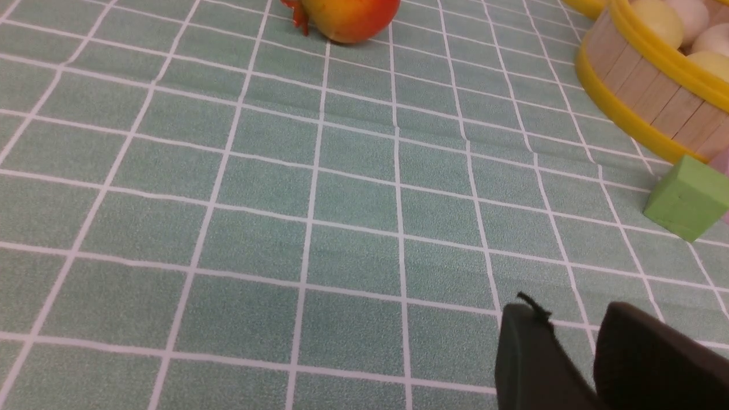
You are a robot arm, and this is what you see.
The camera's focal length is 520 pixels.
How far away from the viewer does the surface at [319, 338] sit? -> ~0.214 metres
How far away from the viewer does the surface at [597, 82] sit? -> ~0.420 metres
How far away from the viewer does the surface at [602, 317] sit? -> ~0.108 metres
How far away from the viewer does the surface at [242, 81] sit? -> ~0.321 metres
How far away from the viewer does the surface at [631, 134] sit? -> ~0.398 metres
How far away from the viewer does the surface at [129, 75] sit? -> ~0.298 metres
